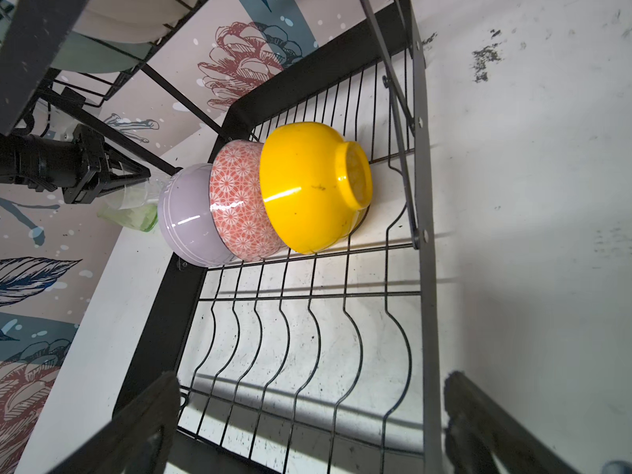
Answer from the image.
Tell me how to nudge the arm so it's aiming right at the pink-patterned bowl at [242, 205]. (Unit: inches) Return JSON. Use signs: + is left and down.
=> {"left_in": 2.2, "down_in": -0.2}
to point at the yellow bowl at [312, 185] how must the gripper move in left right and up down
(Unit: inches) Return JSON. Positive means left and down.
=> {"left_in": -0.1, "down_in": -1.2}
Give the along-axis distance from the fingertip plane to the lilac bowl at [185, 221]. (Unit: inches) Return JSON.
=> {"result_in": 7.1}
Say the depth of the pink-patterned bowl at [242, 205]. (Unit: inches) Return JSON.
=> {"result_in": 8.8}
